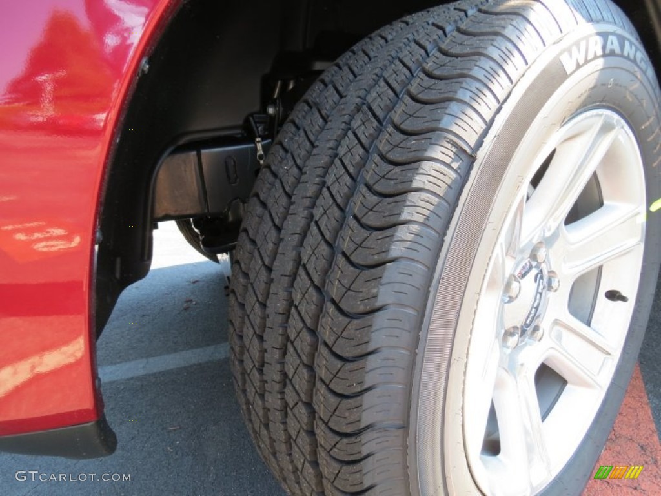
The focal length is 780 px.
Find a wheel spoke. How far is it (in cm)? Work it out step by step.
Pixel: (520, 423)
Edge pixels: (510, 368), (532, 486)
Apparent size = sqrt((532 - 510)^2 + (486 - 368)^2) = 120 px
True size: about 17.0 cm
Depth = focal length * true size / apparent size = 780 * 17.0 / 120 = 110.5 cm
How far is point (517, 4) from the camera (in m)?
0.955
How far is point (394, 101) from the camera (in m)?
0.927
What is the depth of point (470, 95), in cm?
89.1
